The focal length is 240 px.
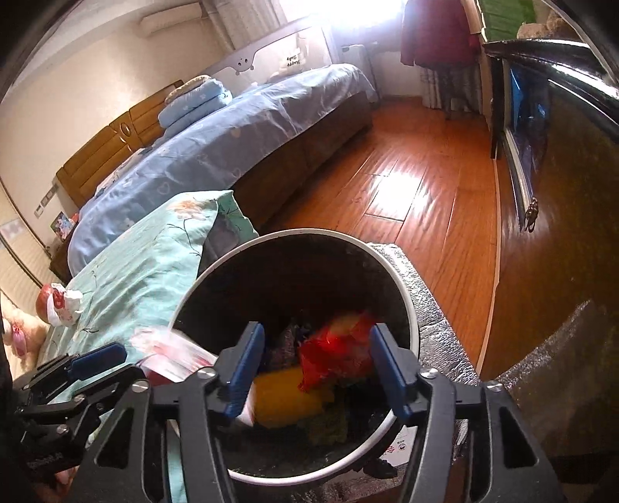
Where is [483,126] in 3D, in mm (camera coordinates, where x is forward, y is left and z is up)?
(1176, -1214, 1002)

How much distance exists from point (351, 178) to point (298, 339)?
1011mm

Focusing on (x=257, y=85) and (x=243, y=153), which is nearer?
(x=243, y=153)

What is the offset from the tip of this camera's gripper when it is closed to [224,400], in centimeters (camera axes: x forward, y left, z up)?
(-6.3, 3.1, -0.8)

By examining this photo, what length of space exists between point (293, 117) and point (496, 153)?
865 mm

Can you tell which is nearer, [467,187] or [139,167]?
[139,167]

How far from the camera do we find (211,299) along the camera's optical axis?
0.214 m

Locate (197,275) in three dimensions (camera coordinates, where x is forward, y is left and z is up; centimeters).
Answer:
(29.4, 15.8, -1.3)

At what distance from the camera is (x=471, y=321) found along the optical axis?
51.9cm

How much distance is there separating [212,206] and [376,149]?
115.8cm

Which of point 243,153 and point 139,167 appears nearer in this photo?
point 139,167

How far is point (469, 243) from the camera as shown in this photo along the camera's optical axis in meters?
0.672

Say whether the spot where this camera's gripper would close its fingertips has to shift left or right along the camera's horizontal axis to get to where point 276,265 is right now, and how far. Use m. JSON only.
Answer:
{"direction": "left", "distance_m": 0.038}

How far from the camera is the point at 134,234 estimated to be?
0.321 meters

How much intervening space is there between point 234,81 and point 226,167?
70.13 inches

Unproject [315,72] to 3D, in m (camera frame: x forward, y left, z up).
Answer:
(0.981, -0.003, 1.045)

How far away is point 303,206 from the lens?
3.429ft

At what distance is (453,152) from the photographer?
1038 mm

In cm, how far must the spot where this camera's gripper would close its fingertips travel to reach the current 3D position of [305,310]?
12.3

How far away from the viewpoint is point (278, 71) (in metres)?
1.422

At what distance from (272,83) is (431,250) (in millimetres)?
1724

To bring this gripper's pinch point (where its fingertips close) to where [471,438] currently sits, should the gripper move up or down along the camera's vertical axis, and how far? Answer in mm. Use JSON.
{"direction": "down", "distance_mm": 22}

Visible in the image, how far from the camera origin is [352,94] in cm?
112.5

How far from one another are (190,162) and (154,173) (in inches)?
4.49

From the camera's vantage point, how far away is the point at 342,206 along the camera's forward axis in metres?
0.971

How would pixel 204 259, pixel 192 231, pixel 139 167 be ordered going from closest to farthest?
pixel 192 231, pixel 204 259, pixel 139 167

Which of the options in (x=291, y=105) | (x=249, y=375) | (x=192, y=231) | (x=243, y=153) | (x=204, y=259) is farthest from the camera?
(x=291, y=105)
